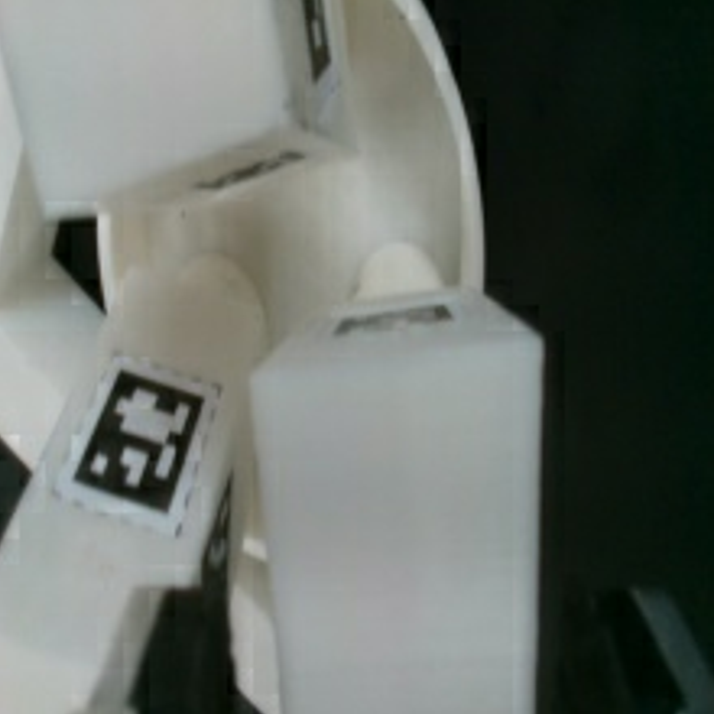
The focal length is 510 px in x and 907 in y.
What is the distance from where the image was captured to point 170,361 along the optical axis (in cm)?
12.3

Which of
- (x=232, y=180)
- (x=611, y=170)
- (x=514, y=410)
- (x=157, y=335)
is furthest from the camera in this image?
(x=611, y=170)

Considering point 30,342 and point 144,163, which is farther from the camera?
point 30,342

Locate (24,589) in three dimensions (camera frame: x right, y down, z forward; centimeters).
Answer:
(-5.9, 2.3, 9.1)

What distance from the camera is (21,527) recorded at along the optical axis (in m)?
0.097

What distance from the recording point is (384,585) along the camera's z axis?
0.066 metres

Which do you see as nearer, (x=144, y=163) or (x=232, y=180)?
(x=144, y=163)

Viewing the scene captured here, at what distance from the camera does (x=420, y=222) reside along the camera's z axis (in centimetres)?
14.6

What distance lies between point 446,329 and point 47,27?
5.4cm

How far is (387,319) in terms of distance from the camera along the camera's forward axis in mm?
83

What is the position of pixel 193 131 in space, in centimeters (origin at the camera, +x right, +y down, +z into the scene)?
(-2.0, -1.6, 6.4)

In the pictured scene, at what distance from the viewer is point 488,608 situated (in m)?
0.066

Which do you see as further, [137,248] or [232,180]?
[137,248]

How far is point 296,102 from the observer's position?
66 millimetres

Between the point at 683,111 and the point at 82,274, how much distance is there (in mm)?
186

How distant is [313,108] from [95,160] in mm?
30

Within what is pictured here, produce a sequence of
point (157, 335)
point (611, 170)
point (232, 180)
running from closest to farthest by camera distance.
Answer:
point (232, 180) → point (157, 335) → point (611, 170)

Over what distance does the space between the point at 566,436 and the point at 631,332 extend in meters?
0.027

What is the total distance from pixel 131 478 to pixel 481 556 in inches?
2.93

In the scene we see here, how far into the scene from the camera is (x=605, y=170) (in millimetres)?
147

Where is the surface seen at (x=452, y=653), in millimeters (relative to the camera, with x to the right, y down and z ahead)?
(13, 22, 68)

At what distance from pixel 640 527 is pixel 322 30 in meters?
0.146

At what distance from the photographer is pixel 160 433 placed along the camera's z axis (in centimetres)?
11.2
